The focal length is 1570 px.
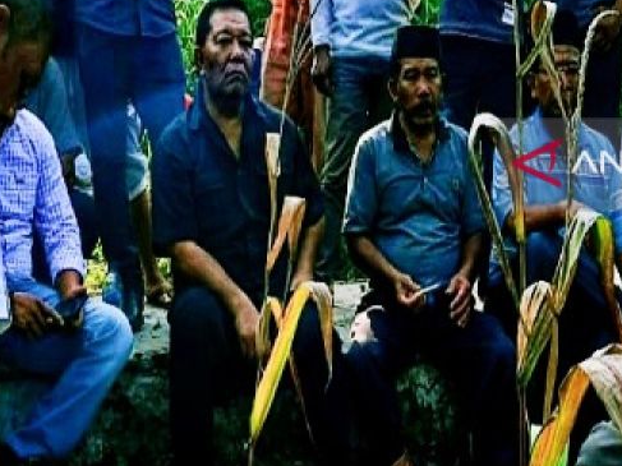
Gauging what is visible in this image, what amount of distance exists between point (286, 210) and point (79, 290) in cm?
178

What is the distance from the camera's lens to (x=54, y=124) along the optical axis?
17.8 feet

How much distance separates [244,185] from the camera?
4.83 m

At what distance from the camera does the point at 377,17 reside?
5675 millimetres

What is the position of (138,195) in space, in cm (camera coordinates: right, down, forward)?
(-63, -13, 566)

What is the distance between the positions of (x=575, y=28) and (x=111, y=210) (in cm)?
179

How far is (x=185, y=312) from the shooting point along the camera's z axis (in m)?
4.55

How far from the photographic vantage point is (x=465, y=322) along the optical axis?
484 centimetres

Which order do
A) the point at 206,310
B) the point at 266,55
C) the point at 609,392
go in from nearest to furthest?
the point at 609,392, the point at 206,310, the point at 266,55

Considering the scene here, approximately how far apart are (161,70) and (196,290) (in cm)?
104

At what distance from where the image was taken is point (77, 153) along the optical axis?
5.64 m

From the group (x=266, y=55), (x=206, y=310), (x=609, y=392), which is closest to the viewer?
(x=609, y=392)

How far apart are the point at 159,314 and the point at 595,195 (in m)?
1.55

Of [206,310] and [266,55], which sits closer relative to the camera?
[206,310]

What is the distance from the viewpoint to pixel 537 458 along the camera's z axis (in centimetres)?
187

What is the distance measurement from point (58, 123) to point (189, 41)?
364cm

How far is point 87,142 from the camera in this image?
5.36 meters

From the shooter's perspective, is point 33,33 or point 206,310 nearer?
point 33,33

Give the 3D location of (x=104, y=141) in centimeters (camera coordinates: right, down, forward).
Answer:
(-69, -31, 520)

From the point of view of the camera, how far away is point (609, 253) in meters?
2.10

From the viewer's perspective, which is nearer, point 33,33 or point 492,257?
point 33,33

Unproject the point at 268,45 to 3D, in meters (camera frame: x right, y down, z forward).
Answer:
(-0.17, -0.74, 6.17)

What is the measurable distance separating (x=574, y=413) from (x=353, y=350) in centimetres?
283
